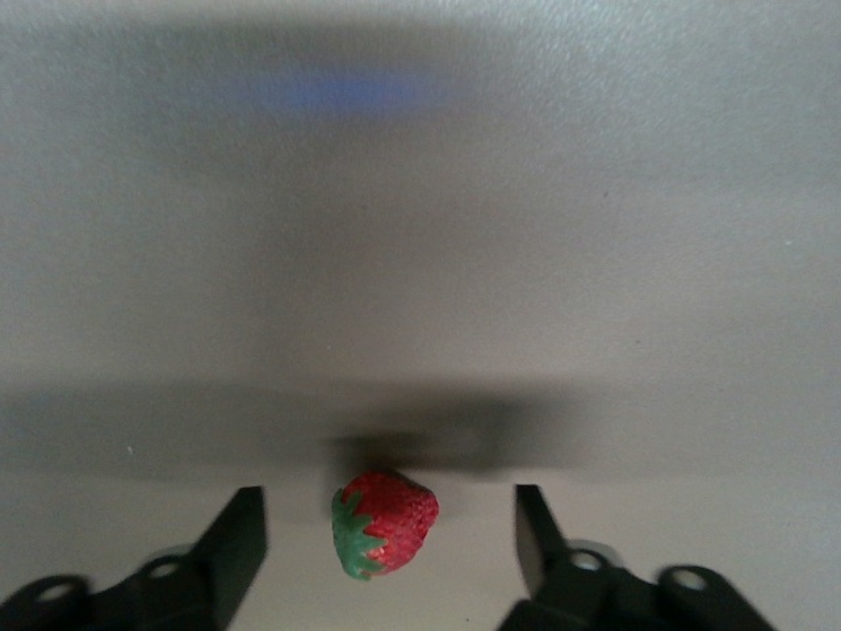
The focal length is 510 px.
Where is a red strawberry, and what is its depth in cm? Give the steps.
Position in the image: (384, 513)
Opposite edges: (334, 536), (437, 502)
Span in the image = √((437 - 334)² + (536 - 502)²) = 108 px
Real span ≈ 3.5 cm
Distance = focal length · real span / span in the image = 510 · 3.5 / 108 = 16.5 cm
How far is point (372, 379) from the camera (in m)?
0.159
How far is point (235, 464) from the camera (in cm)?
17.5
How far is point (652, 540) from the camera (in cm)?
19.0
